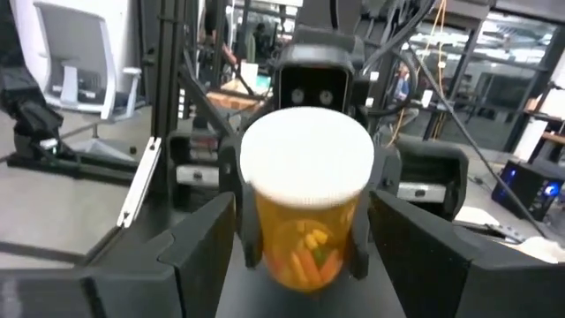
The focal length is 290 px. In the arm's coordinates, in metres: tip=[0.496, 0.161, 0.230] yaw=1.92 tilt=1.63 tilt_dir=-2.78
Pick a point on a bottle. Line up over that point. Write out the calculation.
Bottle: pixel (307, 208)
Spot straight below the gripper: (308, 207)
Gap right in the picture ≈ -0.005 m
Gap up in the picture ≈ -0.026 m
Picture right, in the arm's axes = (cos(yaw), sin(yaw)) = (cos(1.92), sin(1.92)) = (-0.342, 0.940)
Picture up, in the arm's axes = (-sin(yaw), cos(yaw)) = (-0.940, -0.342)
Move = gap right × picture right + gap up × picture up = -0.005 × (-0.342, 0.940) + (-0.026) × (-0.940, -0.342) = (0.026, 0.004) m
Goal = tip + move = (0.496, 0.161) + (0.026, 0.004) = (0.522, 0.165) m
Length of the move = √(0.026² + 0.004²) = 0.026 m
Lined up already (within 0.02 m)? 0.026 ≥ 0.02, so no
